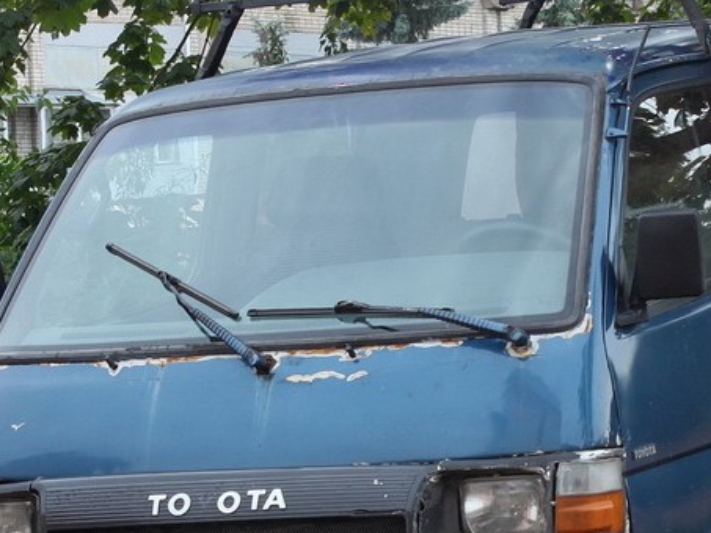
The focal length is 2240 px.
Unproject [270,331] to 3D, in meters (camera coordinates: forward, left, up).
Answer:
(5.64, 0.21, -0.16)

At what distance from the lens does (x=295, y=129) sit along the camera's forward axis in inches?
243

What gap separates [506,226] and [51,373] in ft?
4.03

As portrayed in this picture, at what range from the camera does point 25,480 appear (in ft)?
18.5

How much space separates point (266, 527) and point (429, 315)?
647mm

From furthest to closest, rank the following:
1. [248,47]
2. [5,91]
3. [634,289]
1. [248,47]
2. [5,91]
3. [634,289]

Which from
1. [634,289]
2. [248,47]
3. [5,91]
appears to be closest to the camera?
[634,289]

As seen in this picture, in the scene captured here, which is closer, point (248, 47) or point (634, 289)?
point (634, 289)

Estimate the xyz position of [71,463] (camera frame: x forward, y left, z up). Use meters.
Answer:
(5.58, 0.71, -0.49)

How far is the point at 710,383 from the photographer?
5.76m

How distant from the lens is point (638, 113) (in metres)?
5.95

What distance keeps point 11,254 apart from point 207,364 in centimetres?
640

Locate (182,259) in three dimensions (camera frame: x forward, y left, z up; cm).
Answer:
(600, 46, 2)

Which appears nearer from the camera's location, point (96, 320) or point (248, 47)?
point (96, 320)

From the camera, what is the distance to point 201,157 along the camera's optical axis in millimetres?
6298

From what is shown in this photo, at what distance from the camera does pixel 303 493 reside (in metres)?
5.30

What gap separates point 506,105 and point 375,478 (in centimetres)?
122

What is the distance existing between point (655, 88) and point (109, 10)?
19.0ft

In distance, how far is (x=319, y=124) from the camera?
615 cm

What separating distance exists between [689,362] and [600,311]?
16.2 inches

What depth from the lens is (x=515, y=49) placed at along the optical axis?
610 cm

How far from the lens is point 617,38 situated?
620cm

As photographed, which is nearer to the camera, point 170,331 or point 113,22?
point 170,331
